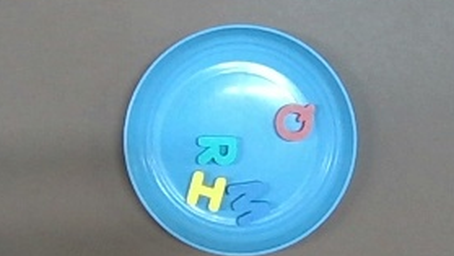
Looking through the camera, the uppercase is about 554mm away.
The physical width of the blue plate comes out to 197mm.
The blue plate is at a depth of 546mm.
